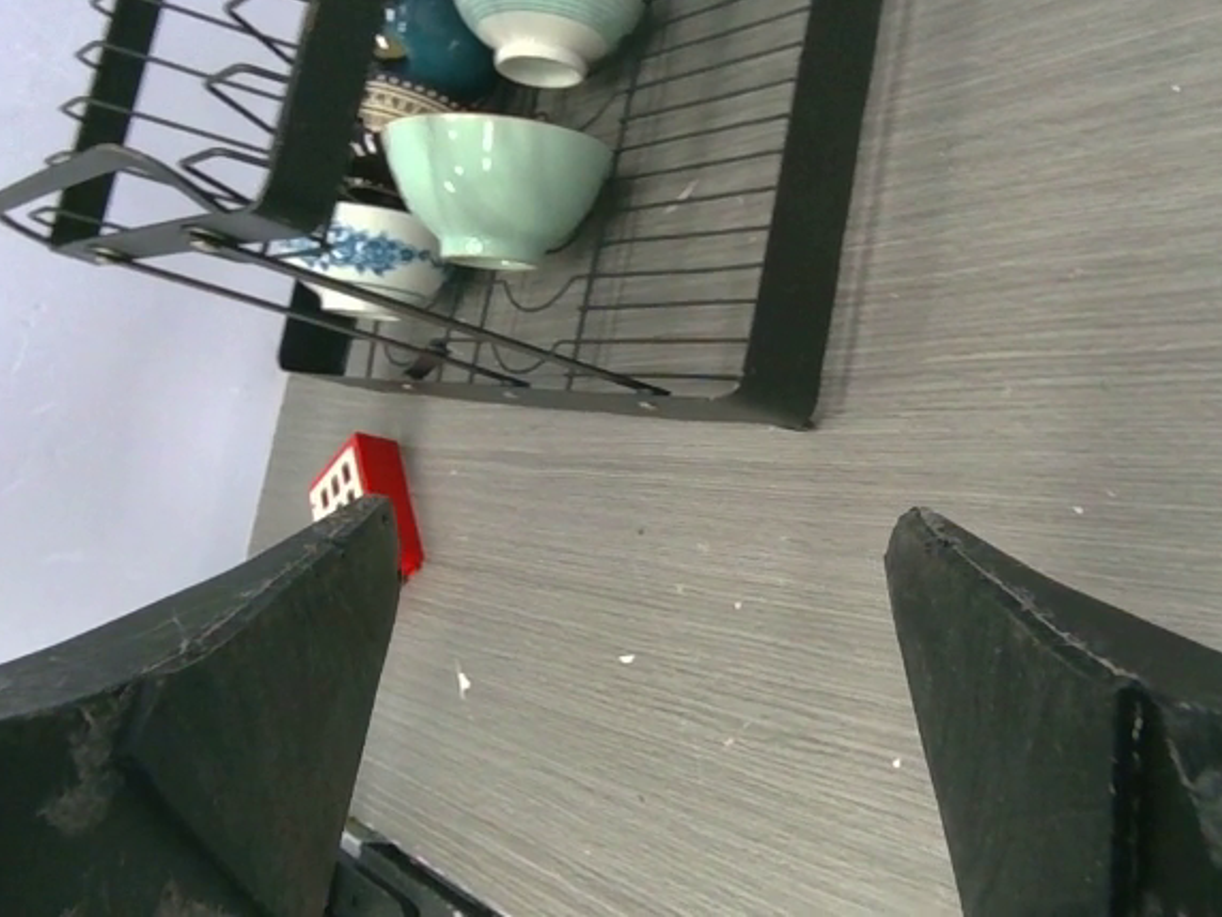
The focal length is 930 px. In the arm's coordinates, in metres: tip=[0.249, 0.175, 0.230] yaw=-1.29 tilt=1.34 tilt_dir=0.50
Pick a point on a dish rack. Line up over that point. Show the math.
Dish rack: pixel (667, 319)
Spot straight below the gripper: (1109, 651)
Error right in the image ≈ -0.178 m
Error up in the image ≈ 0.179 m
Image right, in the arm's axes = (cos(yaw), sin(yaw)) = (cos(-1.29), sin(-1.29)) = (0.277, -0.961)
Image up, in the arm's axes = (-sin(yaw), cos(yaw)) = (0.961, 0.277)
Move = error right · image right + error up · image up = -0.178 · (0.277, -0.961) + 0.179 · (0.961, 0.277) = (0.123, 0.221) m
Target = tip + move = (0.249, 0.175) + (0.123, 0.221) = (0.372, 0.396) m
Length of the move = √(0.123² + 0.221²) = 0.253 m
Lined up before the move (within 0.02 m)? 0.253 ≥ 0.02, so no
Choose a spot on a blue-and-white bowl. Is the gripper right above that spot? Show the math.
Blue-and-white bowl: pixel (379, 255)
Spot straight below the gripper: (1109, 651)
Error right in the image ≈ -0.325 m
Error up in the image ≈ 0.243 m
Image right, in the arm's axes = (cos(yaw), sin(yaw)) = (cos(-1.29), sin(-1.29)) = (0.277, -0.961)
Image up, in the arm's axes = (-sin(yaw), cos(yaw)) = (0.961, 0.277)
Move = error right · image right + error up · image up = -0.325 · (0.277, -0.961) + 0.243 · (0.961, 0.277) = (0.143, 0.380) m
Target = tip + move = (0.249, 0.175) + (0.143, 0.380) = (0.392, 0.555) m
Length of the move = √(0.143² + 0.380²) = 0.406 m
Lined up (within 0.02 m)? 0.406 ≥ 0.02, so no
